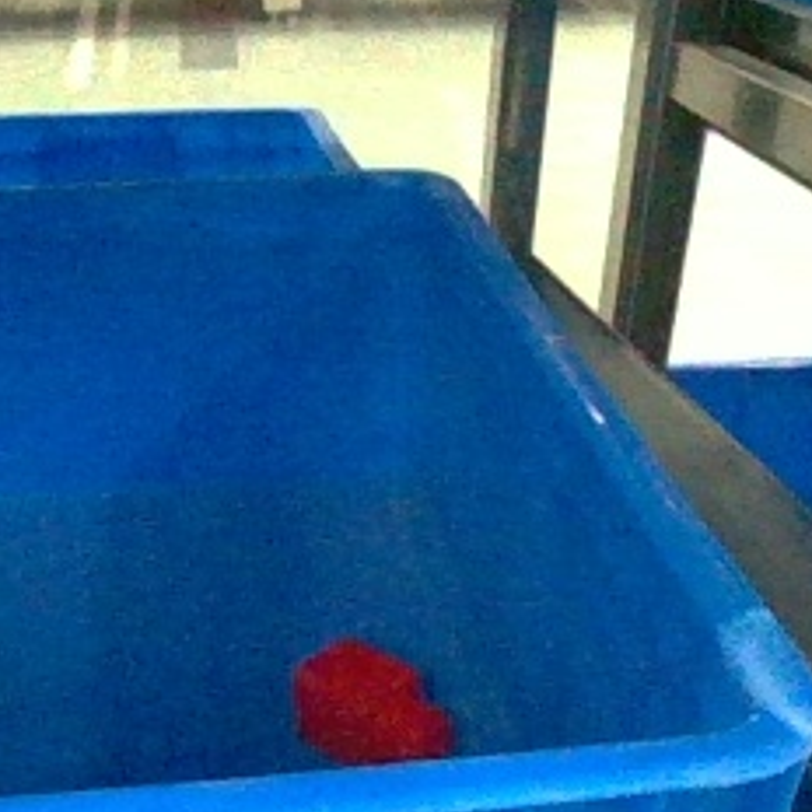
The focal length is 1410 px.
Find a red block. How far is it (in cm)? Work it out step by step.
Position in the image: (369, 701)
Endpoints: (295, 701), (432, 701)
Size in pixels = 432 - 295 = 137 px
Actual size ≈ 5.1 cm
Distance = focal length · actual size / size in pixels = 1410 · 5.1 / 137 = 52.5 cm
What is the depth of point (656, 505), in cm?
37.1
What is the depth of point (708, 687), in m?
0.313
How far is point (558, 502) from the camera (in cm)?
44.7
